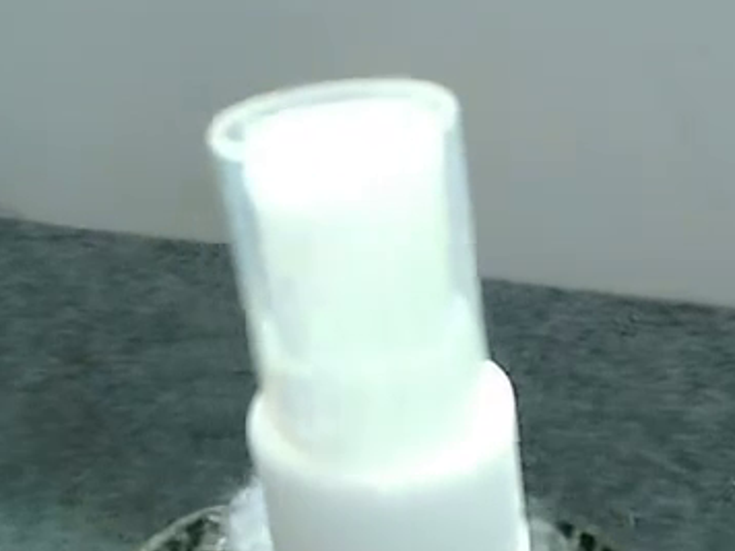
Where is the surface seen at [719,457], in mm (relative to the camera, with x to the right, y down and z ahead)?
(85, 44, 220)

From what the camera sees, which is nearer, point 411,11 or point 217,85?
point 411,11

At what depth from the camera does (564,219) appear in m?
0.252

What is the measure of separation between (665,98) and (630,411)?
77mm

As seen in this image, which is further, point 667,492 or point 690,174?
point 690,174

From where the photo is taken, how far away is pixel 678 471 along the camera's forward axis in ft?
0.711

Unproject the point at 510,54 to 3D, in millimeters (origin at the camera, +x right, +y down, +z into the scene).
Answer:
(34, -53, 226)

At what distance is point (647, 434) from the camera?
0.225 m

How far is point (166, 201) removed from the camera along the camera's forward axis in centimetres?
27.7

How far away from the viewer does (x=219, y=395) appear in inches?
9.33

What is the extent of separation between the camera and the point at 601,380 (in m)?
0.238

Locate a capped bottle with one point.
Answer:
(378, 469)

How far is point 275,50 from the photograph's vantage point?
239 mm

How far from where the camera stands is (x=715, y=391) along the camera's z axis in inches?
9.25

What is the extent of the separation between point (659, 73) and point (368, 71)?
0.070 m

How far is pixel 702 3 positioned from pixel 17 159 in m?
0.191

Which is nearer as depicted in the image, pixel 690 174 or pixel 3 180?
pixel 690 174

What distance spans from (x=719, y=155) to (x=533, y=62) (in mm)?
52
